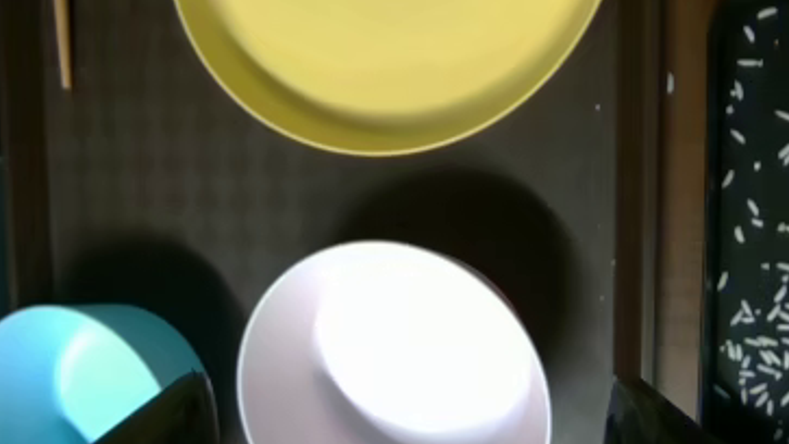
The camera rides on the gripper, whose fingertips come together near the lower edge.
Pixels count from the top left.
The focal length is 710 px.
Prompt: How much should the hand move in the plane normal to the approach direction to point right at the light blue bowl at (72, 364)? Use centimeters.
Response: 16.6 to the left, then 15.9 down

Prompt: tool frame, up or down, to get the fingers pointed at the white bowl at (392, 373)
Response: down

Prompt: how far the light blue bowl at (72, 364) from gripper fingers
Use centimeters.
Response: 30.9

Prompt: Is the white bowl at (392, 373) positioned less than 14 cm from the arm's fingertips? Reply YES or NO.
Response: NO

